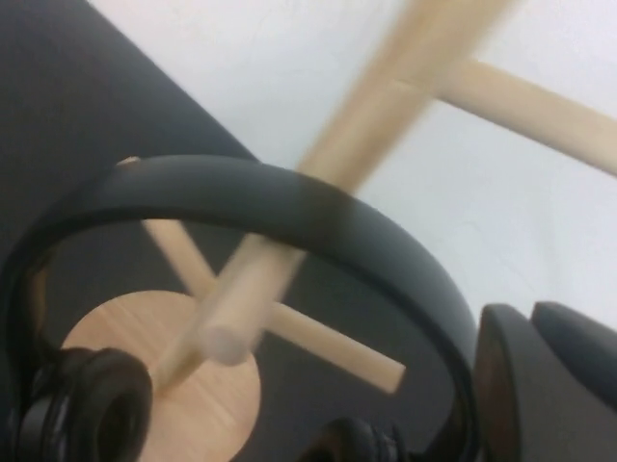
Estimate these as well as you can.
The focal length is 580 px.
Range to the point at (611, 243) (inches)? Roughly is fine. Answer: 16in
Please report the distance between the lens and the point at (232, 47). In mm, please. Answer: 538mm
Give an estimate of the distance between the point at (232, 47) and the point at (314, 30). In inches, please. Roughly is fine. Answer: 4in
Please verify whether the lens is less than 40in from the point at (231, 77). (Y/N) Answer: Y
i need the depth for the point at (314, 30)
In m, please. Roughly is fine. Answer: 0.49m
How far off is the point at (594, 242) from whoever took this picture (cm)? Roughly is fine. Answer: 42cm
